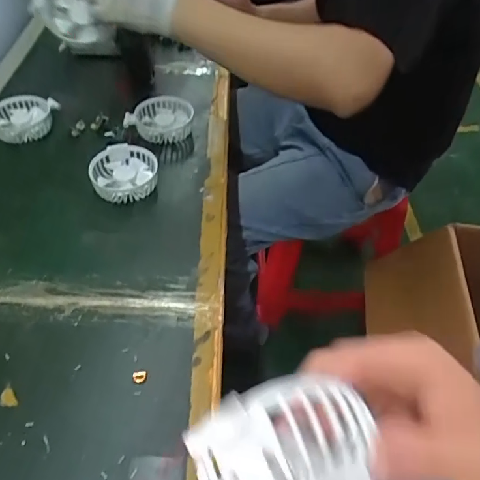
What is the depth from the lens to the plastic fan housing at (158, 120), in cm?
67.2
